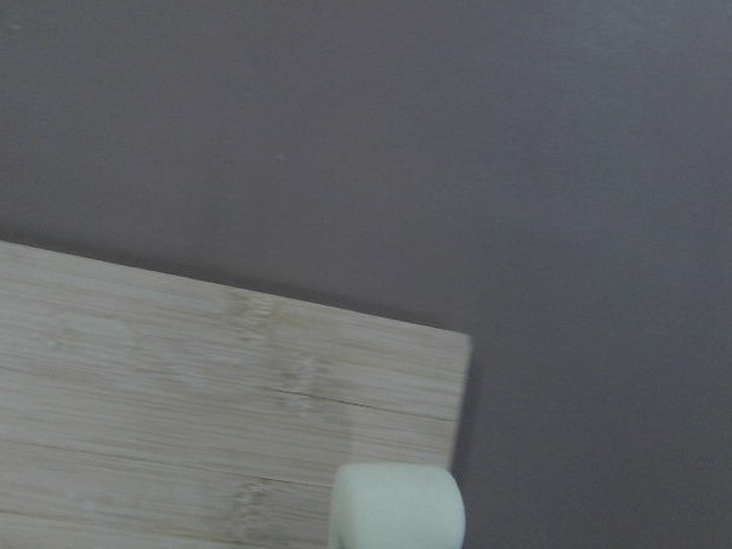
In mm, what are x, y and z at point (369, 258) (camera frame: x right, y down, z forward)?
(1, -7, 236)

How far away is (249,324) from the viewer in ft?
0.679

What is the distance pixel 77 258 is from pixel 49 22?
3.98 inches

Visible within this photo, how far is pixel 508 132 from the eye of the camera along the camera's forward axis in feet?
0.844

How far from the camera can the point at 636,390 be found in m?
0.252

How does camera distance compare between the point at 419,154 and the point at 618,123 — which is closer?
the point at 419,154

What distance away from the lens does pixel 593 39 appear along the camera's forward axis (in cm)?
27.4

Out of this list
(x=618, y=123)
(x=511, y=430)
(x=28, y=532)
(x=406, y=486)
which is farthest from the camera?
(x=618, y=123)

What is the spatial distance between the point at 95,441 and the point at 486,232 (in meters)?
0.173

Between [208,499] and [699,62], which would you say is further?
[699,62]

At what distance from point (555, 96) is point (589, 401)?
139mm

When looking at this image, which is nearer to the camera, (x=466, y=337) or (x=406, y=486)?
(x=406, y=486)

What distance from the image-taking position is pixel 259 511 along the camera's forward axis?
0.198 m

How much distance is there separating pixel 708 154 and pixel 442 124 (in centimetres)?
13.6

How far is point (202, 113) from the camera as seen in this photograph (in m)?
0.231

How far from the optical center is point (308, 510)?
20.2 centimetres

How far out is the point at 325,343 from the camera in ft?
0.695

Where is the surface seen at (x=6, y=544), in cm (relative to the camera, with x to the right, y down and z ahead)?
(-11.7, 8.8, 18.0)

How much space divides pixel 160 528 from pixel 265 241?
111mm

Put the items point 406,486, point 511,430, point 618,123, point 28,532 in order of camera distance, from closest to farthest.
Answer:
point 406,486
point 28,532
point 511,430
point 618,123

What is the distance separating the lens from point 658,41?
0.281 metres

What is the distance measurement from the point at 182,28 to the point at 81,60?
0.138 ft

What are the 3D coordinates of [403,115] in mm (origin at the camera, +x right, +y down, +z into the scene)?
(16, -69, 248)
